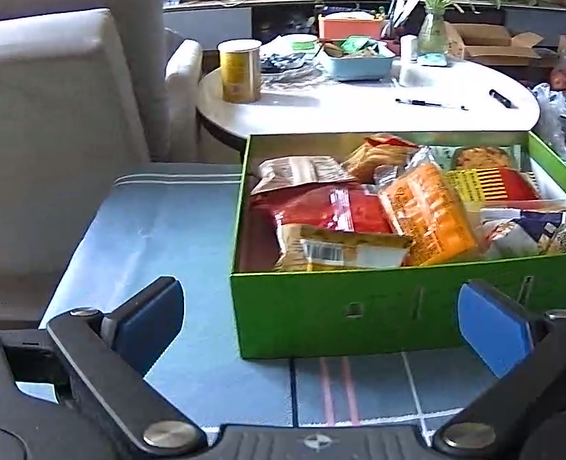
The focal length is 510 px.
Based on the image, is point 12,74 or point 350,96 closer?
point 12,74

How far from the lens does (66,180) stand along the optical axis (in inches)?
24.14

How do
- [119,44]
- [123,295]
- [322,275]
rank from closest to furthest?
1. [322,275]
2. [123,295]
3. [119,44]

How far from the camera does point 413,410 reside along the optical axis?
0.272m

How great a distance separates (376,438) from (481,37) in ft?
8.352

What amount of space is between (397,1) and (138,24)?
3.125 ft

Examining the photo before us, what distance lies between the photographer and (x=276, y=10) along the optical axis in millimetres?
2233

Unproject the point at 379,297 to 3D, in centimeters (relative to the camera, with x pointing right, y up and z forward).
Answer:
(5.4, -3.9, 28.7)

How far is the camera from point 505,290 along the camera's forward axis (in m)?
0.287

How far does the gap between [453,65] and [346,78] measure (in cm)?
33.7

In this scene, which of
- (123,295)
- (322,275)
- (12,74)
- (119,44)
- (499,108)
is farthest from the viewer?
(499,108)

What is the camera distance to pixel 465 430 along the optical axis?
0.208ft

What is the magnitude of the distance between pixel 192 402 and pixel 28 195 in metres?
0.471

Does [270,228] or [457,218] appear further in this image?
[270,228]

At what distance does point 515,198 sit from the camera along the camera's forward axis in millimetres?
366

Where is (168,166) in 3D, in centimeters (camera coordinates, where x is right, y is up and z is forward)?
(-12.4, 6.6, 54.1)

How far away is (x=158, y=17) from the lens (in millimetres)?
611

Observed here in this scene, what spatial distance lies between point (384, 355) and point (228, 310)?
11.1 centimetres

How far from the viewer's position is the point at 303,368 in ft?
1.000

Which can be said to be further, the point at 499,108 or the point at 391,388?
the point at 499,108

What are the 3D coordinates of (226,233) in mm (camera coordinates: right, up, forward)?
(-48, -3, 433)

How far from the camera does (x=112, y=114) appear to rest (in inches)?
21.15

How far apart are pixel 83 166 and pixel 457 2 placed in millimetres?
2255
